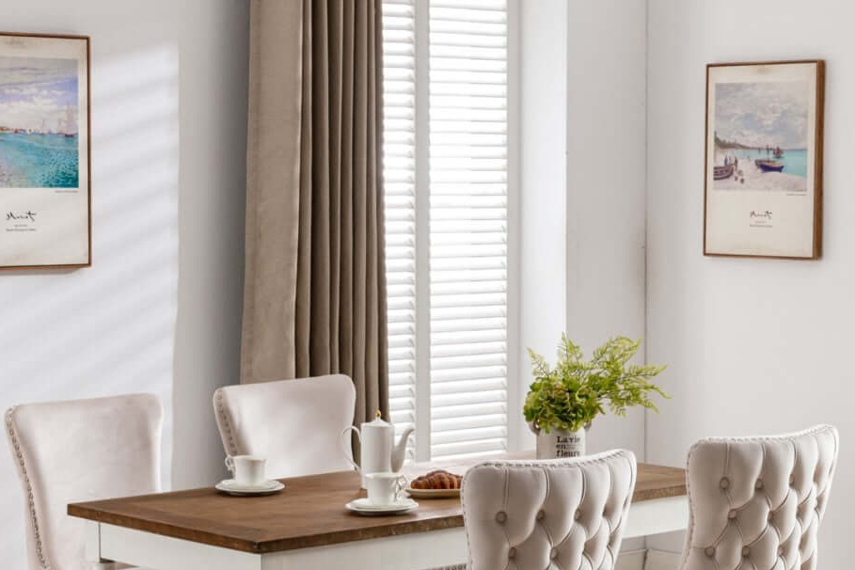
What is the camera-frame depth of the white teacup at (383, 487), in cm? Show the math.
Opposite edges: (364, 481), (406, 481)
True size across the view ≈ 9.7 cm
Size in the image = 406 - 364 = 42 px
Focal length ≈ 1680 px
Distance = focal length × true size / size in the image = 1680 × 9.7 / 42 = 388.0 cm
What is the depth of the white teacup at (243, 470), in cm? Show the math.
Opposite edges: (226, 466), (265, 466)
True size across the view ≈ 9.6 cm
Size in the image = 265 - 226 = 39 px
Distance = focal length × true size / size in the image = 1680 × 9.6 / 39 = 413.5 cm
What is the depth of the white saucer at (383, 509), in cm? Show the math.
Opposite edges: (345, 506), (418, 506)
True size across the view ≈ 16.7 cm
Size in the image = 418 - 345 = 73 px
Distance = focal length × true size / size in the image = 1680 × 16.7 / 73 = 384.3 cm
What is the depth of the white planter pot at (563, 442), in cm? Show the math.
Opposite edges: (535, 445), (585, 443)
True size across the view ≈ 12.8 cm
Size in the image = √((585 - 535)² + (445 - 443)²) = 50 px
Distance = focal length × true size / size in the image = 1680 × 12.8 / 50 = 430.1 cm
